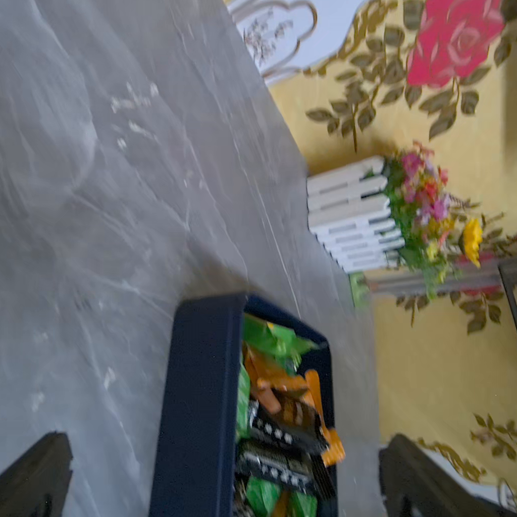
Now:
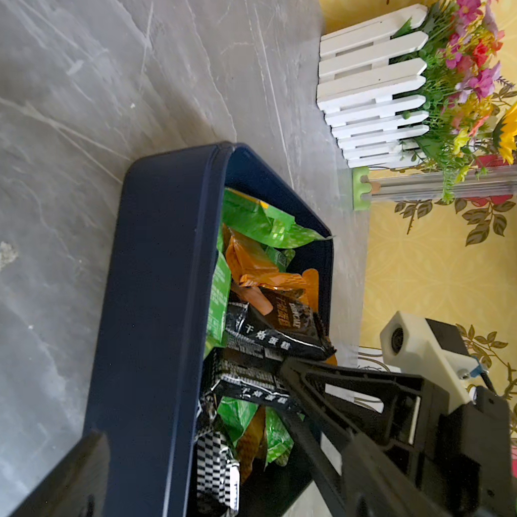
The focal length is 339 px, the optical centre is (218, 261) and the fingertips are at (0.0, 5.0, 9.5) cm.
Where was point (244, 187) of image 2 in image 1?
[254, 311]
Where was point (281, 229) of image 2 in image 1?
[284, 343]
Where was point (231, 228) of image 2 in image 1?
[248, 343]
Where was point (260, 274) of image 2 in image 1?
[271, 378]
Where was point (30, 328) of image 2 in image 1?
[121, 425]
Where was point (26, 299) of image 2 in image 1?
[119, 405]
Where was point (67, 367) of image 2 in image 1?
[140, 454]
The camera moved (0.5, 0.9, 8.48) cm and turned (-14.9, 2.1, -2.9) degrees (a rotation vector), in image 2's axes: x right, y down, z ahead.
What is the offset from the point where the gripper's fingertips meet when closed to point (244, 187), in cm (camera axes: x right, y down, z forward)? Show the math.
Match in image 1: (254, 311)
Lens distortion: small, but non-square pixels can throw off triangulation
Depth by eye: about 20.7 cm
Right of the camera: about 1.6 cm
Down from the camera: about -4.3 cm
Offset = (right, down, depth) - fingertips = (1.6, -4.3, 20.7) - (0.0, 5.0, 9.5) = (1.6, -9.3, 11.2) cm
Between the fingers? no
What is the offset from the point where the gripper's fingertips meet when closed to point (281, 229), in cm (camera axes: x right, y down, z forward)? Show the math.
Match in image 1: (284, 343)
Lens distortion: small, but non-square pixels can throw off triangulation
Depth by eye: about 21.9 cm
Right of the camera = (x - centre x) * depth / focal length = (281 - 218) * 21.9 / 339 = 4.1 cm
Down from the camera = (y - centre y) * depth / focal length = (229 - 261) * 21.9 / 339 = -2.1 cm
Offset = (right, down, depth) - fingertips = (4.1, -2.1, 21.9) - (0.0, 5.0, 9.5) = (4.1, -7.1, 12.4) cm
Between the fingers? no
